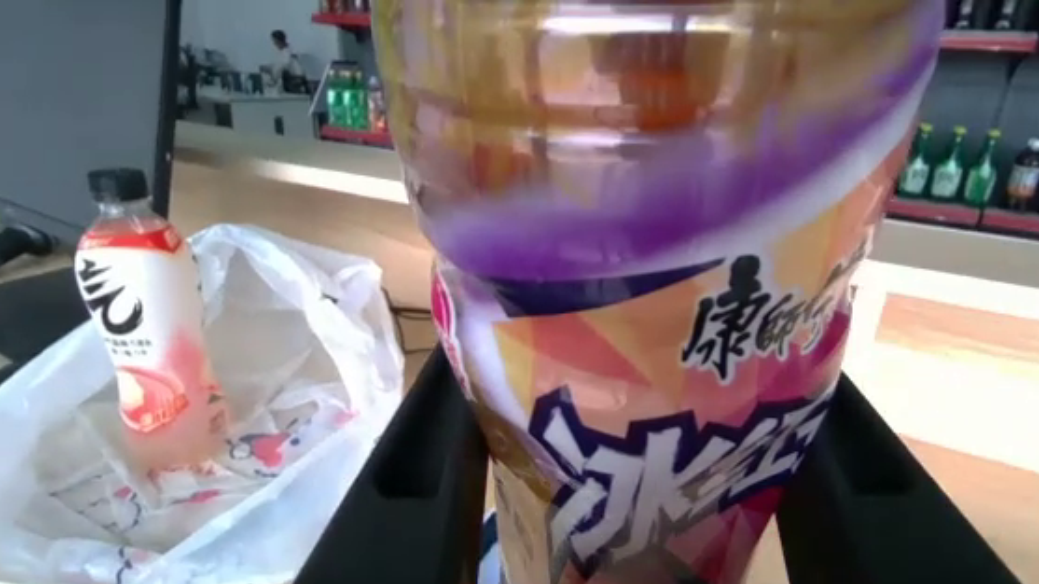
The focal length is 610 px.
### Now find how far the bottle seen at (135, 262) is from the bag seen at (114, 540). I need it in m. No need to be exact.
The bag seen at (114, 540) and the bottle seen at (135, 262) are 0.17 metres apart.

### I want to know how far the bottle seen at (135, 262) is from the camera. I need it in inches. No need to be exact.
Measured from the camera, the bottle seen at (135, 262) is 15 inches away.

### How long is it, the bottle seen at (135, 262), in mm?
Along its longest axis, the bottle seen at (135, 262) measures 205 millimetres.

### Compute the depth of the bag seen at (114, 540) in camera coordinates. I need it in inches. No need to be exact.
The distance from the camera to the bag seen at (114, 540) is 15 inches.

